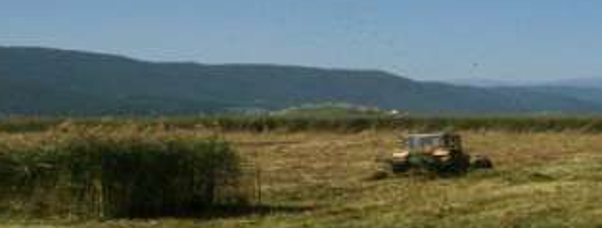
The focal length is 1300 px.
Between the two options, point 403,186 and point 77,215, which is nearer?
point 77,215

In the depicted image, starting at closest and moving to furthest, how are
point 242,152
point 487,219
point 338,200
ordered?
point 487,219 → point 338,200 → point 242,152

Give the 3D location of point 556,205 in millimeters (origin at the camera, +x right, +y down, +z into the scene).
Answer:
(6085, 2190, 30590)

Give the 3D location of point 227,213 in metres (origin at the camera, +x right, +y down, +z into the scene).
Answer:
(-1.73, 2.35, 30.85)

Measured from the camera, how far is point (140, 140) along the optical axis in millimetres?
31618

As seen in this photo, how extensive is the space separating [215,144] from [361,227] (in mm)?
7288

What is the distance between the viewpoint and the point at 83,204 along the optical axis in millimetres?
29926

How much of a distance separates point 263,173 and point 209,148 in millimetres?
13847

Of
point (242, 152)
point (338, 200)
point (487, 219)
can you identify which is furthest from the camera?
point (242, 152)

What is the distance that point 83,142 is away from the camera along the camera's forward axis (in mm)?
30978

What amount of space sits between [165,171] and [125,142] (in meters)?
1.20

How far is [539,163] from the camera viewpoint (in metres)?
50.6

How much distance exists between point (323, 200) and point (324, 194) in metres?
1.88

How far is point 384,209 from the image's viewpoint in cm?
3098

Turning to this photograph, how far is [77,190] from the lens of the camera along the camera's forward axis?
29961mm

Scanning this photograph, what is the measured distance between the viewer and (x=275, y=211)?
3114cm

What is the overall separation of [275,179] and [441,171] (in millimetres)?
5615

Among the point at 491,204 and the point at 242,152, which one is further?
the point at 242,152

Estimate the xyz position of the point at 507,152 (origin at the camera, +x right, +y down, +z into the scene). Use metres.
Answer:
(9.76, 1.81, 61.18)

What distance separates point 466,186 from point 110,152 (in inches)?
481

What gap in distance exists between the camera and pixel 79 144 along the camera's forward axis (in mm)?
30938

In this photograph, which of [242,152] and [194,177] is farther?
[242,152]

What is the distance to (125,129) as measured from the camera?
34.3 meters
